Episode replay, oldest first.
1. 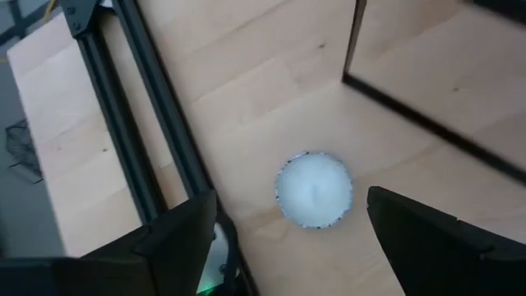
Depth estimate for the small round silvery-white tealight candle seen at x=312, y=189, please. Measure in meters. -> 0.202 m
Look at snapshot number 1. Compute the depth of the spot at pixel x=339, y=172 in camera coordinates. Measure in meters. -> 0.197 m
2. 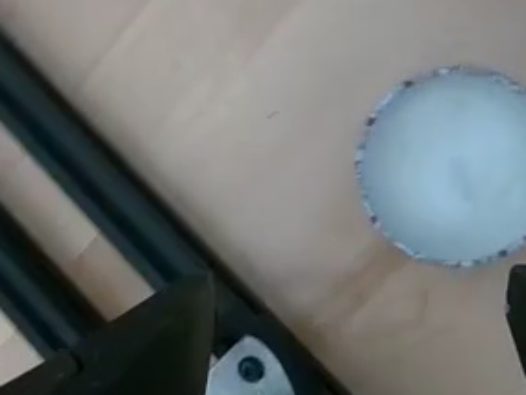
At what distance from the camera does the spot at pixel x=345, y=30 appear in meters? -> 0.209 m
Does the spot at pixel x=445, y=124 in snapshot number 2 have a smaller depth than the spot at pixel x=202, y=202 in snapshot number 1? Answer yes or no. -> no
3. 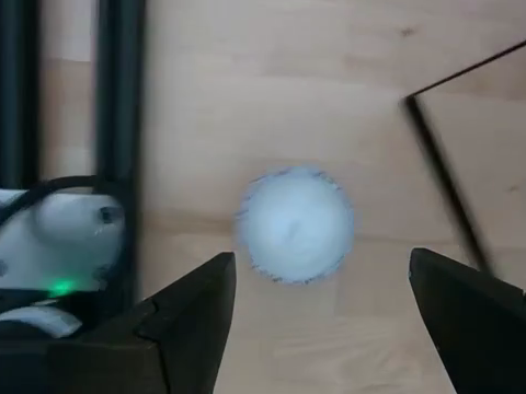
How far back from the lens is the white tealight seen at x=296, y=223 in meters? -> 0.176 m
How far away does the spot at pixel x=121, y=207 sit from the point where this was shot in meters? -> 0.175 m
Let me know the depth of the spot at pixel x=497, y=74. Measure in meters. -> 0.201 m
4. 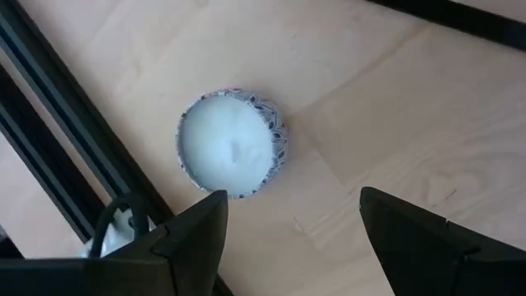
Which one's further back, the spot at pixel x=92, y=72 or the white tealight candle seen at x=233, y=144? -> the spot at pixel x=92, y=72
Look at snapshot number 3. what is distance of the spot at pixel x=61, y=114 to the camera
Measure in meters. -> 0.188 m
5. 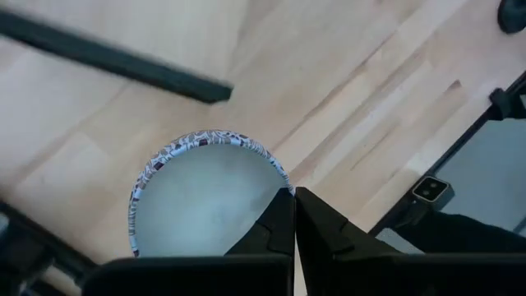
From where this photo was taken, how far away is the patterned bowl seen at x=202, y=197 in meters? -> 0.105 m
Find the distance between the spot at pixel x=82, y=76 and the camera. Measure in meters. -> 0.306 m
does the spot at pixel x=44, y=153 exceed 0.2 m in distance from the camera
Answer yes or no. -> yes
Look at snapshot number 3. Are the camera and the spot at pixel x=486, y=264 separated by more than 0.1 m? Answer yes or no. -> yes
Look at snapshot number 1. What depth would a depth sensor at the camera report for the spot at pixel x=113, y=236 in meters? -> 0.268 m
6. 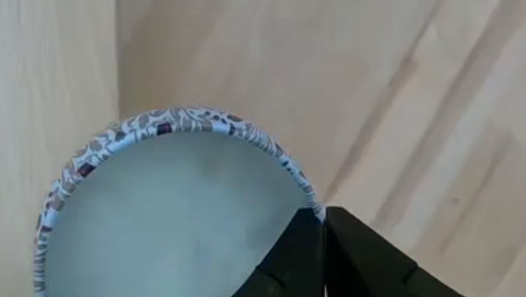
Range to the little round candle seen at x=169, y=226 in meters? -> 0.106 m
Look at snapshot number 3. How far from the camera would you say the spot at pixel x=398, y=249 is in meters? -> 0.210 m
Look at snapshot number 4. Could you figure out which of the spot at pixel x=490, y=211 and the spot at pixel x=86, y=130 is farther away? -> the spot at pixel x=86, y=130
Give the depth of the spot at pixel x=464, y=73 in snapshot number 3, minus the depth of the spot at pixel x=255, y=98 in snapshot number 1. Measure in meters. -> -0.050 m
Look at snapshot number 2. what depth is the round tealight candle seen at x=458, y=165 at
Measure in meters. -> 0.171 m
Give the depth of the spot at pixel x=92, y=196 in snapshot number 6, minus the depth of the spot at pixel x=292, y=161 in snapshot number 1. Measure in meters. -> -0.108 m
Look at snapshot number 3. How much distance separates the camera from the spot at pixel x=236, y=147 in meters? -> 0.204 m
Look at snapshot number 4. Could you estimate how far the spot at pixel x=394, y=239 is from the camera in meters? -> 0.081 m
